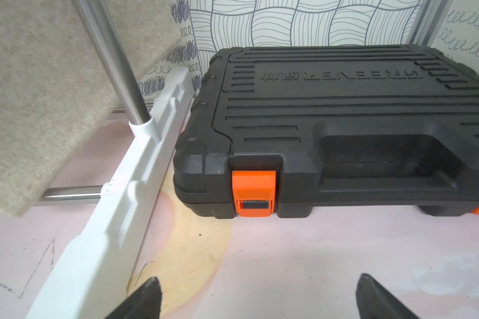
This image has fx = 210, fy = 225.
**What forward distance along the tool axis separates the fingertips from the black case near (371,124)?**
The black case near (371,124) is 5.2 in ahead.

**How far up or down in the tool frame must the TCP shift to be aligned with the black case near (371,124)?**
It's 1.5 in up.

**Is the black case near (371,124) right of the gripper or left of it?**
Should be right.

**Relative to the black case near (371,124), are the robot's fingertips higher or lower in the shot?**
In the shot, the robot's fingertips appear lower than the black case near (371,124).

